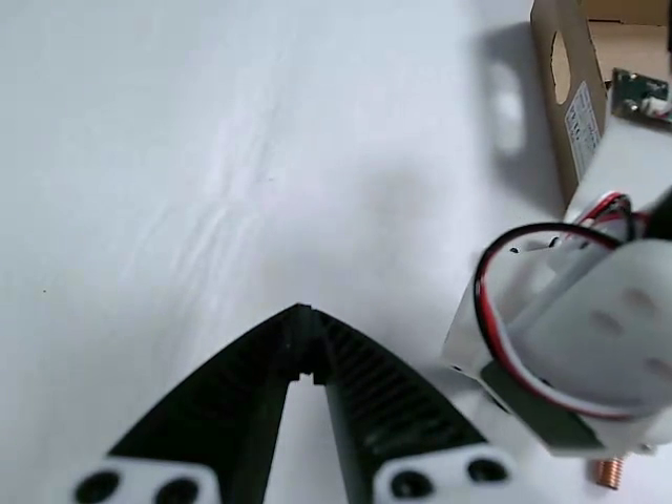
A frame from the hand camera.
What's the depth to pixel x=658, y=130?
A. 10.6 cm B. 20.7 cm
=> B
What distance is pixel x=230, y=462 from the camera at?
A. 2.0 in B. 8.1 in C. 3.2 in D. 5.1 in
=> C
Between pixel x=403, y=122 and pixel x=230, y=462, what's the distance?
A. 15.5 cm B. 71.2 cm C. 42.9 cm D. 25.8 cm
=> D
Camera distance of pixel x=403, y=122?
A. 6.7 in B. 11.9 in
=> B
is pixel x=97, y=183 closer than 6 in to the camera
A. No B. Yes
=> A
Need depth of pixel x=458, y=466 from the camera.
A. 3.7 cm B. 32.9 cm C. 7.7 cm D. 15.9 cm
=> C
